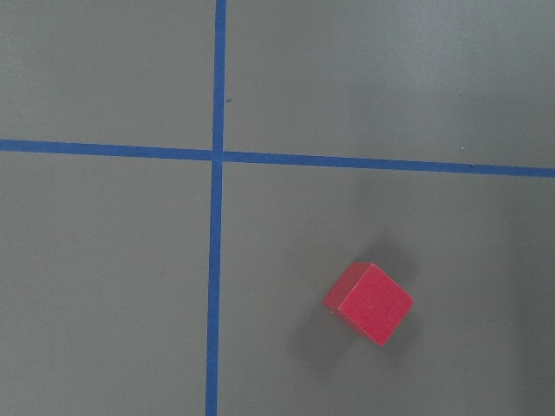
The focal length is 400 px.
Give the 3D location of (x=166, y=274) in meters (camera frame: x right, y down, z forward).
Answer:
(-0.100, 0.058, 0.363)

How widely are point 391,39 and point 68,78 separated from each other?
1.063ft

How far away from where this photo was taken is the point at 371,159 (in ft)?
1.343

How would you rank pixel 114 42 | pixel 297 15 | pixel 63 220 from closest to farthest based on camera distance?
pixel 63 220, pixel 114 42, pixel 297 15

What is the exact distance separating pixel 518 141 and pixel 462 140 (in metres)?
0.068

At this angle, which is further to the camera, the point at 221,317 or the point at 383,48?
the point at 383,48

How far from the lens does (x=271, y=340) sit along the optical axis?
1.225ft

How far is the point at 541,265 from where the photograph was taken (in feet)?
1.411

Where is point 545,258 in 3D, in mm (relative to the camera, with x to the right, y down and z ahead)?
(288, 53, 432)

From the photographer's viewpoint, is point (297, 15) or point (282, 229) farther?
point (297, 15)

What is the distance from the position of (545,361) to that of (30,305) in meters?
0.502

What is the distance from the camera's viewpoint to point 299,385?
0.373 m

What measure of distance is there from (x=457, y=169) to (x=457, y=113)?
2.40 inches

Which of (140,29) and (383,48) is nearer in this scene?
(140,29)

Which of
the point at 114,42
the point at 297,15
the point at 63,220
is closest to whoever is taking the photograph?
the point at 63,220

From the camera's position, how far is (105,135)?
0.367 m

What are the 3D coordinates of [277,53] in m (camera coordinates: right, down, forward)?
(0.000, -0.157, 0.404)

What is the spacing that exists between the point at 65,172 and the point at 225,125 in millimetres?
150

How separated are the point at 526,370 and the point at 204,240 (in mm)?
356

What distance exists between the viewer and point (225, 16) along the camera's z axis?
1.309 ft

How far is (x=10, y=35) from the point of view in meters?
0.362

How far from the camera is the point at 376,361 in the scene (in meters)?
0.388

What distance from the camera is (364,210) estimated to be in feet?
1.320
